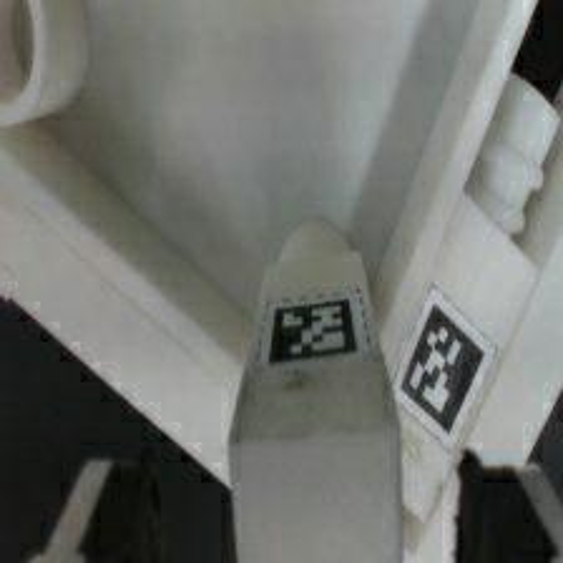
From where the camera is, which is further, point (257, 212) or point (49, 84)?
point (257, 212)

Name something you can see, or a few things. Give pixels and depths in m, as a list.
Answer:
- leg (315,428): 0.070 m

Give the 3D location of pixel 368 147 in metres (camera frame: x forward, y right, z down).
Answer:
(0.147, 0.031, -0.027)

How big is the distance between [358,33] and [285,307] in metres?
0.07

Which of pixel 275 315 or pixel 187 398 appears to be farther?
pixel 187 398

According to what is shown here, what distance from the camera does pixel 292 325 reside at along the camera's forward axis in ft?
0.33

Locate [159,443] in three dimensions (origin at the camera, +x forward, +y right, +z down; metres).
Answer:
(0.177, -0.056, 0.042)

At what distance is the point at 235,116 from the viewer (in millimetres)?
148

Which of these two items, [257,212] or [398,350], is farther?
[257,212]

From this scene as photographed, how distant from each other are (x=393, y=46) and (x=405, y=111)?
0.54 inches

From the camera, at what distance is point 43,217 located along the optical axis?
0.437ft

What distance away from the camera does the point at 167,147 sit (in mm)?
151

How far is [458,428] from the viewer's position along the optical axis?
13.7 centimetres

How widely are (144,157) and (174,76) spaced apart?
0.83 inches

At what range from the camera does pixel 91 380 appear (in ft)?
0.57

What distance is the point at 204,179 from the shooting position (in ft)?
0.50

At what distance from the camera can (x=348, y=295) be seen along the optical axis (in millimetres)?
108

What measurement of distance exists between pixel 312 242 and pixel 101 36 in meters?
0.09
